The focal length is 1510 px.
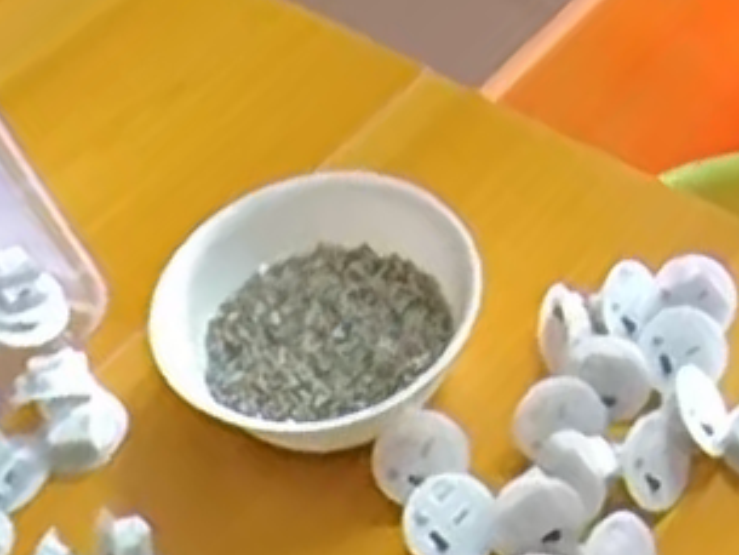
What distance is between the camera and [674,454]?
523 millimetres

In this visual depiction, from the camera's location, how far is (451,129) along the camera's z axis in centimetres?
67.8

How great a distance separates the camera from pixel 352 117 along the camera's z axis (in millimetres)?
717

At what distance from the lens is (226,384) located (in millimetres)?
572

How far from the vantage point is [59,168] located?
752 millimetres

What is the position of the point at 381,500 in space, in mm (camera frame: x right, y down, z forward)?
(6, 78, 545)

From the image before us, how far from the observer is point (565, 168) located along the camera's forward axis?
0.648m

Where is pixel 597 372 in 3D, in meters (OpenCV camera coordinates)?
(0.083, 0.035, 0.547)

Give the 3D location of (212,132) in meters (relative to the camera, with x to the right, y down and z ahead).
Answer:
(-0.073, -0.070, 0.743)

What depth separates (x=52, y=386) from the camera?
584 millimetres

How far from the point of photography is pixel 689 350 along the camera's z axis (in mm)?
546

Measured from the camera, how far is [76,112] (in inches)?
29.75
